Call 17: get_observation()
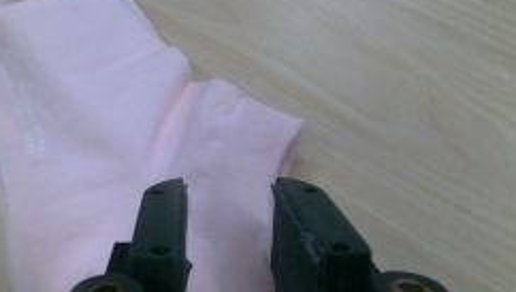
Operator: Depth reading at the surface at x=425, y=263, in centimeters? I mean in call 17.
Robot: Approximately 13.6 centimeters
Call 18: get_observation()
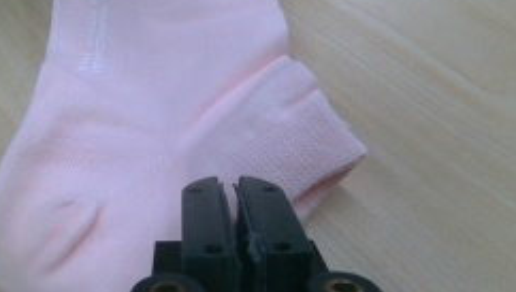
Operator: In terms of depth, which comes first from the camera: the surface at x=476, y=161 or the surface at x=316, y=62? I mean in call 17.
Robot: The surface at x=476, y=161
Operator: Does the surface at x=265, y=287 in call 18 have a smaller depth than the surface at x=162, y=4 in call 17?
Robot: Yes
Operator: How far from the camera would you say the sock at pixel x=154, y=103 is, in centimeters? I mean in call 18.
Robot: Approximately 13.4 centimeters
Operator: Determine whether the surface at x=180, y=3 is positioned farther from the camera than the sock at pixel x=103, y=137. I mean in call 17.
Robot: Yes
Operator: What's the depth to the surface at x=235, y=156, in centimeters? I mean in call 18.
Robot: Approximately 11.3 centimeters
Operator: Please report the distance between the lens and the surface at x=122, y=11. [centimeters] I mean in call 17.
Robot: Approximately 19.0 centimeters
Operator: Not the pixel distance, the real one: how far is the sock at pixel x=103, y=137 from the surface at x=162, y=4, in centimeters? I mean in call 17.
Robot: Approximately 8.5 centimeters
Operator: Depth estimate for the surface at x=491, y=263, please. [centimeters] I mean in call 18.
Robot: Approximately 12.2 centimeters
